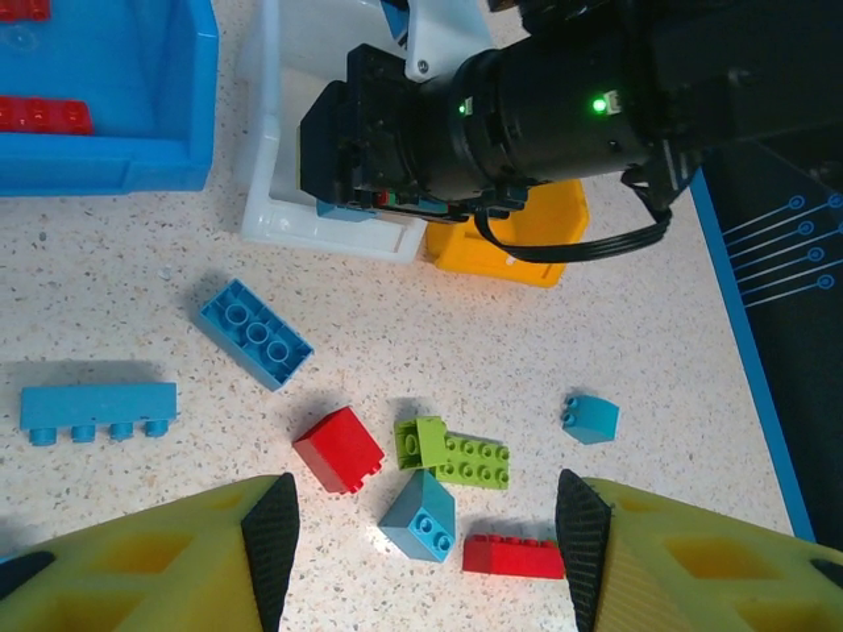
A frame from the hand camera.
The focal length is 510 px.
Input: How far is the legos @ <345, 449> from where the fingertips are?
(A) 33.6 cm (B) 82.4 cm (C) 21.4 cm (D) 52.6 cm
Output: (C) 21.4 cm
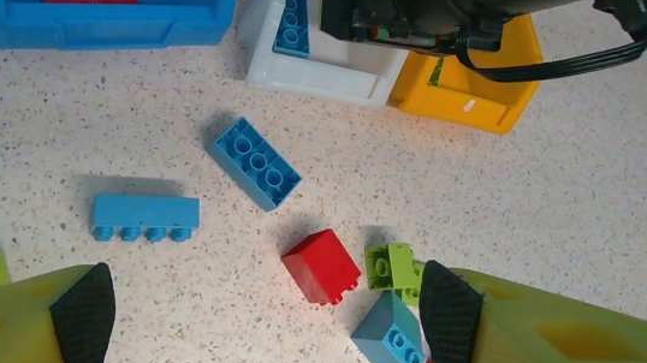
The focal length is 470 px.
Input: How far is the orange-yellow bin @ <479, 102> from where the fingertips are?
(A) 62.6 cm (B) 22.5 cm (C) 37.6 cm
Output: (C) 37.6 cm
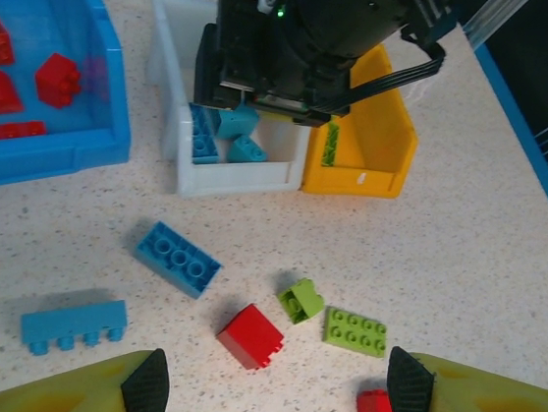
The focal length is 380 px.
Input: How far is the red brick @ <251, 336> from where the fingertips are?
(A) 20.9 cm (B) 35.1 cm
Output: (A) 20.9 cm
